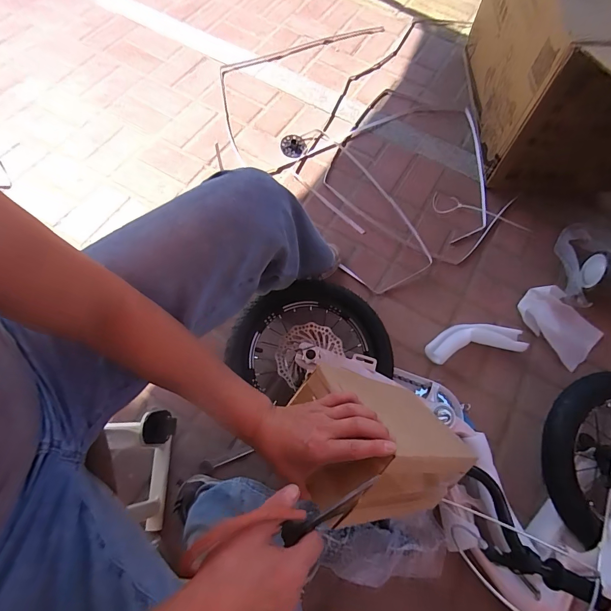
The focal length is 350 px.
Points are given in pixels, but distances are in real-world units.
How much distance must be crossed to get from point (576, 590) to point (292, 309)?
0.666m

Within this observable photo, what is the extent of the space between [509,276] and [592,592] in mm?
649

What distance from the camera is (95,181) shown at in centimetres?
96.3

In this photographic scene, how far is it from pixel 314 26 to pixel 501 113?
30.80 inches

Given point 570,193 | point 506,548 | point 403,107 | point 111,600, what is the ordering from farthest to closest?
point 403,107 → point 570,193 → point 506,548 → point 111,600

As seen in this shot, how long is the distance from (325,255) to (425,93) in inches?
33.05

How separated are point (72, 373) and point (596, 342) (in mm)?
1046

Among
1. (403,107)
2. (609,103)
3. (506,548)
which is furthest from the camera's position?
(403,107)

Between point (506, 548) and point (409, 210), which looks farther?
point (409, 210)

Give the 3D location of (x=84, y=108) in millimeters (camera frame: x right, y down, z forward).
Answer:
(-641, -570, 1017)

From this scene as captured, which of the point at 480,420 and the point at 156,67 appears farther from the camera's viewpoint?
the point at 156,67

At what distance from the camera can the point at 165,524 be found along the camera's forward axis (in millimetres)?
667

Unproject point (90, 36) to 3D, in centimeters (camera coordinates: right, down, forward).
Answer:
(-72.7, -90.7, 118.6)

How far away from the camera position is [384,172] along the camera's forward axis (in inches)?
41.06

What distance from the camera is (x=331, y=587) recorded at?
0.673 m

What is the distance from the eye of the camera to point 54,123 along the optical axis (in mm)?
995

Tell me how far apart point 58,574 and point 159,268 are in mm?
309

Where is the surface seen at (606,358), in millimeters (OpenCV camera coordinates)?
(721, 126, 852)

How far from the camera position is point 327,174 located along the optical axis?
1048mm

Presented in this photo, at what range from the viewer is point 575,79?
718mm

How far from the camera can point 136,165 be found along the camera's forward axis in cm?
97.1

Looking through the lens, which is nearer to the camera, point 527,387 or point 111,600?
point 111,600

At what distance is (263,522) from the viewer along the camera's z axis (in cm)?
29.0
